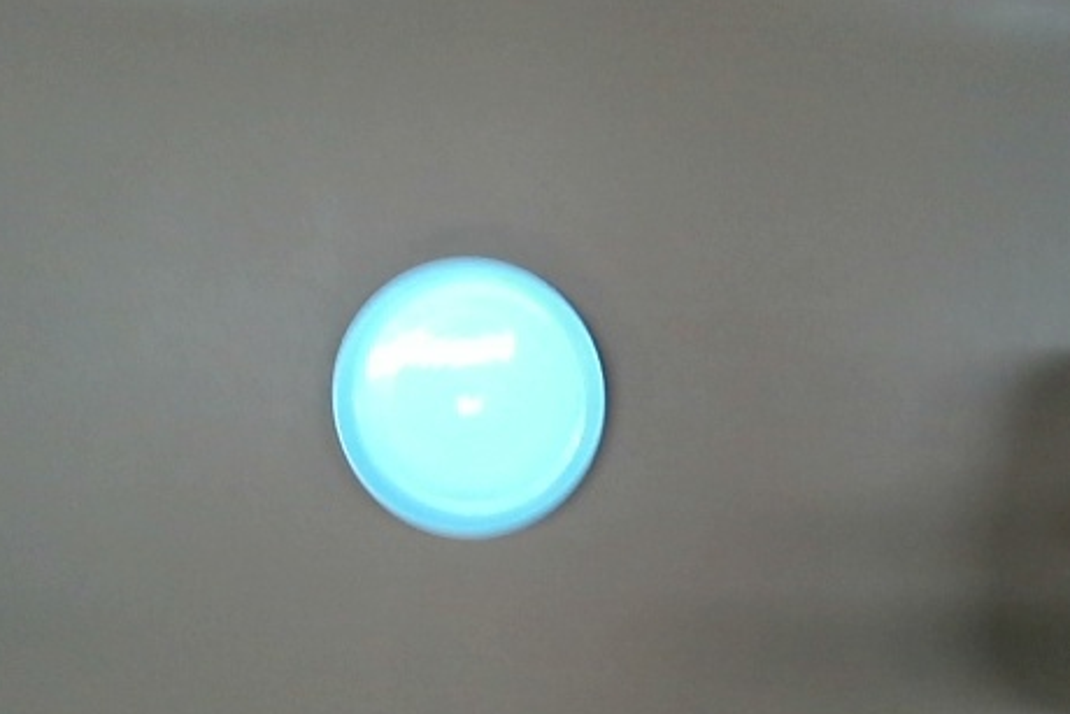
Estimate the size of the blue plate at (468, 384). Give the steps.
Actual size: about 18.9 cm
Opposite edges: (468, 259), (468, 536)
Apparent size = 536 - 259 = 277 px
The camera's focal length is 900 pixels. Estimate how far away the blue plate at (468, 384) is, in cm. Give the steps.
Depth = focal length * actual size / apparent size = 900 * 18.9 / 277 = 61.4 cm
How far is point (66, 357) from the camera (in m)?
0.637
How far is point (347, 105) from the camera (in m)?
0.626
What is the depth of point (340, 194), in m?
0.628
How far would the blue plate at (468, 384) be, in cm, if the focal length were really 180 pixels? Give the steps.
Depth = focal length * actual size / apparent size = 180 * 18.9 / 277 = 12.3 cm
